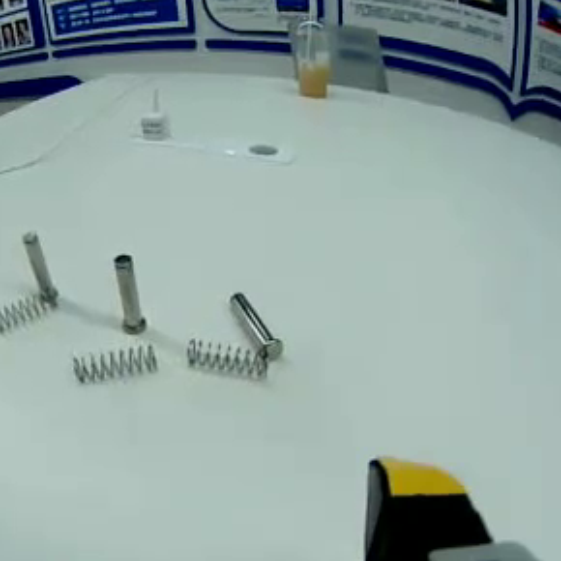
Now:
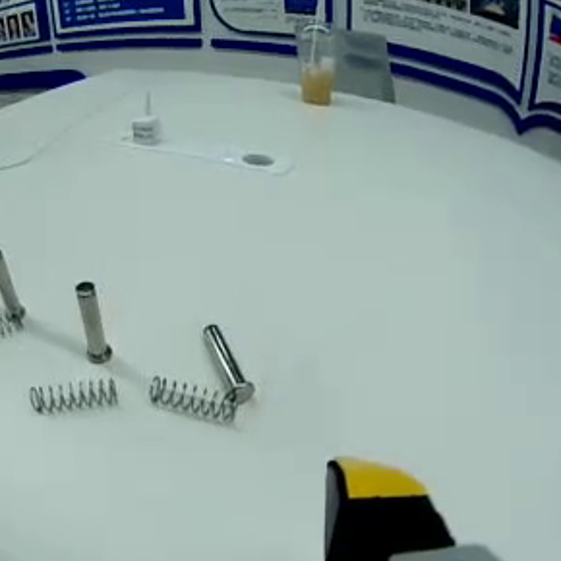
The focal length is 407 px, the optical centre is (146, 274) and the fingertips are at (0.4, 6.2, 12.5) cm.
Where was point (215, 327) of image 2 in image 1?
[241, 296]
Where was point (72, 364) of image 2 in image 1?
[109, 337]
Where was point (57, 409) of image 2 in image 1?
[98, 377]
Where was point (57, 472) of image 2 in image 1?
[103, 435]
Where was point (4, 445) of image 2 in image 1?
[46, 416]
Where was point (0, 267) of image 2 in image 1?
[35, 252]
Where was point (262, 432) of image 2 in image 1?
[292, 387]
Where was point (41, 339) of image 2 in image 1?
[76, 317]
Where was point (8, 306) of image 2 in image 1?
[43, 288]
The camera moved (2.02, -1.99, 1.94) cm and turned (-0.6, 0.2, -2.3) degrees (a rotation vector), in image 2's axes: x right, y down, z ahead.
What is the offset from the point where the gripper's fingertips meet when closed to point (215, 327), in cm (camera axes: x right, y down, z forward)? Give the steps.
Match in image 1: (241, 296)
Lens distortion: small
Without the rotation = (241, 296) rotated by (0.6, -0.2, 2.3) degrees = (239, 295)
Disparity in y = 295 - 327 = -32 px
Pixels from centre = 295 - 274 = 21 px
Depth = (focal length * move down - pixels from centre * move ahead) / disparity = (407 * (-1.99) - 21 * 1.94) / (-32) = (-809.93 - 40.74) / (-32) = -850.67 / (-32) = 26.6 cm
Right of the camera = (x - centre x) * depth / focal length = (215 - 146) * 26.6 / 407 = 4.5 cm
Down from the camera = (y - centre y) * depth / focal length = (327 - 274) * 26.6 / 407 = 3.5 cm
Offset = (right, down, depth) - fingertips = (4.5, 3.5, 26.6) - (0.4, 6.2, 12.5) = (4.1, -2.7, 14.1) cm
Between the fingers? no
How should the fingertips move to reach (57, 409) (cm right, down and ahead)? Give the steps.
Match in image 1: (98, 377)
Lens distortion: too large to triangulate
Depth ≈ 23.4 cm
Right of the camera ≈ -5.4 cm
Down from the camera ≈ 8.2 cm
Offset = (right, down, depth) - fingertips = (-5.4, 8.2, 23.4) - (0.4, 6.2, 12.5) = (-5.8, 2.0, 10.9) cm
Between the fingers? no
